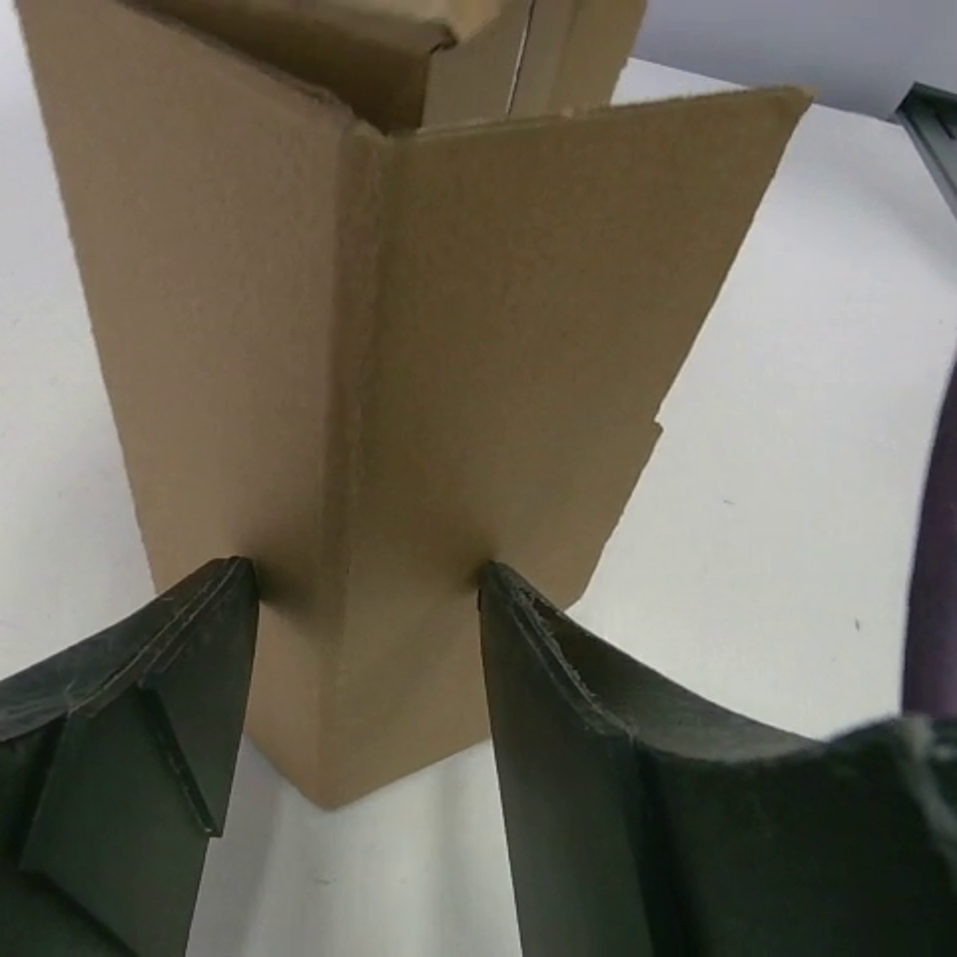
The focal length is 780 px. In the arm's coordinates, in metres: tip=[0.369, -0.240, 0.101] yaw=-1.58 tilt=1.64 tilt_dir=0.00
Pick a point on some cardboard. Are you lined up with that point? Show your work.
Cardboard: pixel (391, 337)
Spot straight below the gripper: (365, 570)
Gap right in the image ≈ -0.004 m
Gap up in the image ≈ -0.011 m, after correcting for the viewing angle (in raw pixels, the point is above the landing spot)
Image right, in the arm's axes = (cos(yaw), sin(yaw)) = (cos(-1.58), sin(-1.58)) = (-0.009, -1.000)
Image up, in the arm's axes = (-sin(yaw), cos(yaw)) = (1.000, -0.009)
Move = gap right × image right + gap up × image up = -0.004 × (-0.009, -1.000) + (-0.011) × (1.000, -0.009) = (-0.011, 0.004) m
Goal = tip + move = (0.369, -0.240) + (-0.011, 0.004) = (0.358, -0.236) m
Length of the move = √((-0.011)² + 0.004²) = 0.012 m
Lined up (within 0.02 m)? 0.012 < 0.02, so yes
